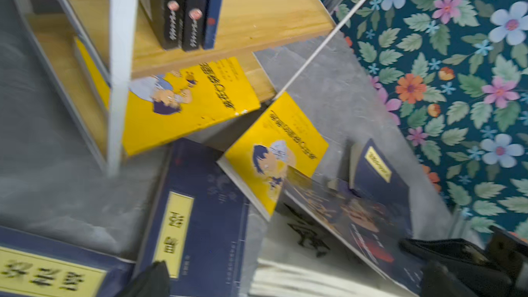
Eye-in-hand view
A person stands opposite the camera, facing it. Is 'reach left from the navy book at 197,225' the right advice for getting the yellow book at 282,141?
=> yes
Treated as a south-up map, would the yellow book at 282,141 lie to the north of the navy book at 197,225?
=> no
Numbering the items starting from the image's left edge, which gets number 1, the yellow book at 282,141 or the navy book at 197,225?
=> the navy book
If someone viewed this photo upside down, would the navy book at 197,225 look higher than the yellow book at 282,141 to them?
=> yes
